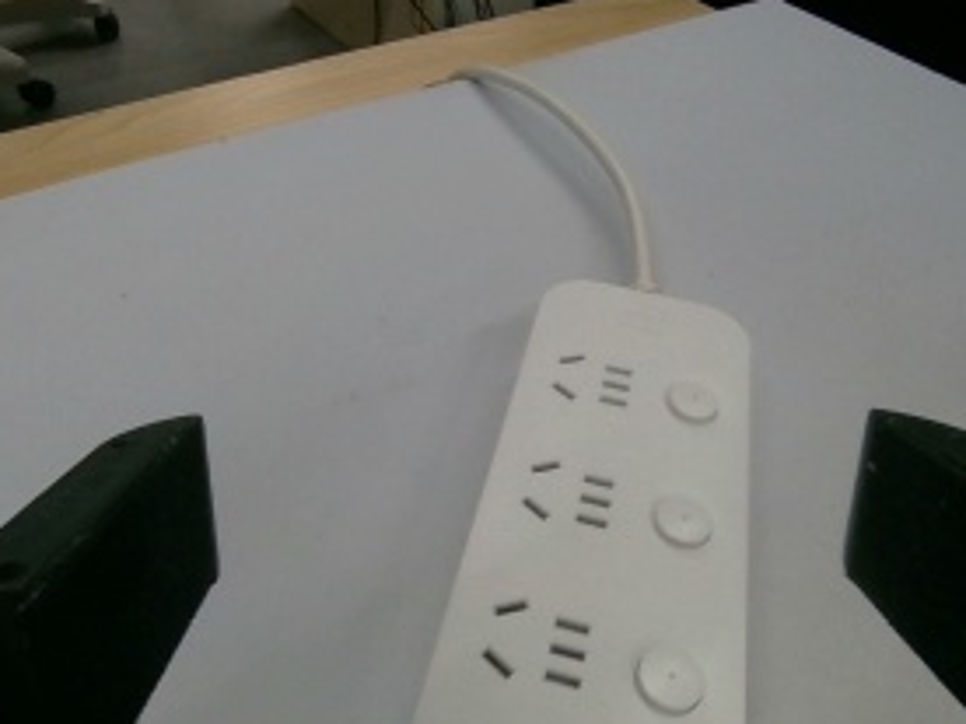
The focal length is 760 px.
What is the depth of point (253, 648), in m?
0.195
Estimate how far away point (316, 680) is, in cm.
19.0
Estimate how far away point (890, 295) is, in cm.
30.2
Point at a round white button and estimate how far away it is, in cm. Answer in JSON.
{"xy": [673, 680], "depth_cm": 16.2}
